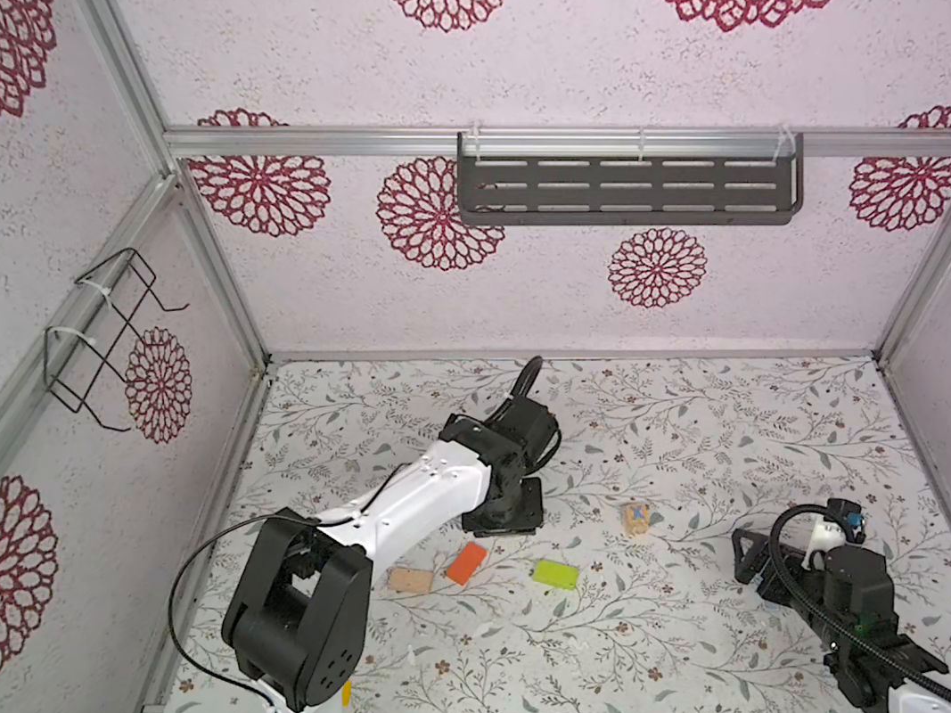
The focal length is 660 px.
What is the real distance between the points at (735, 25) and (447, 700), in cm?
93.6
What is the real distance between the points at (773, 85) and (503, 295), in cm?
53.0
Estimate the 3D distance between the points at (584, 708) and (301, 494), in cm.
54.3
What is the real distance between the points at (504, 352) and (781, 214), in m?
0.547
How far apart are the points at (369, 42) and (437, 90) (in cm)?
10.1
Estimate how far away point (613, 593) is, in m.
0.944
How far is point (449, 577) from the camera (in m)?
0.954
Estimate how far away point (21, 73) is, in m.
0.712
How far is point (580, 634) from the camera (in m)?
0.904
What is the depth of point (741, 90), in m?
0.912
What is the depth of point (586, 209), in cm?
95.8
